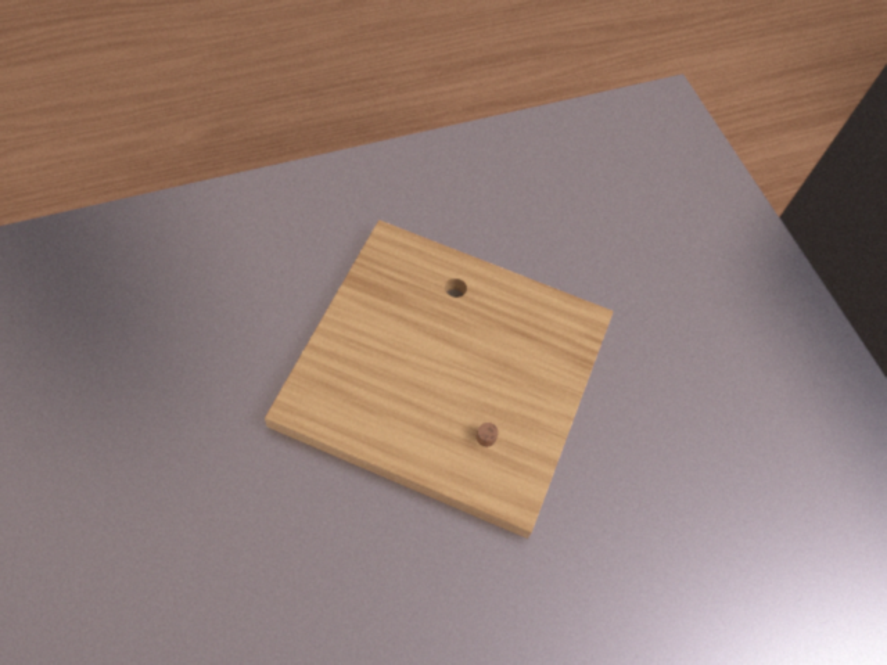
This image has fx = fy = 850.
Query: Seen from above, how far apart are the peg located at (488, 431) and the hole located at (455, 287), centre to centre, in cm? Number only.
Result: 10
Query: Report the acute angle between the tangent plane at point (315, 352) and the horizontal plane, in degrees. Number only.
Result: 0
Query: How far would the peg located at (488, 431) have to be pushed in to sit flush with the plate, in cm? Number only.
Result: 1
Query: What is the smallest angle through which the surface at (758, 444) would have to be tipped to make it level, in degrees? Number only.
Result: 0
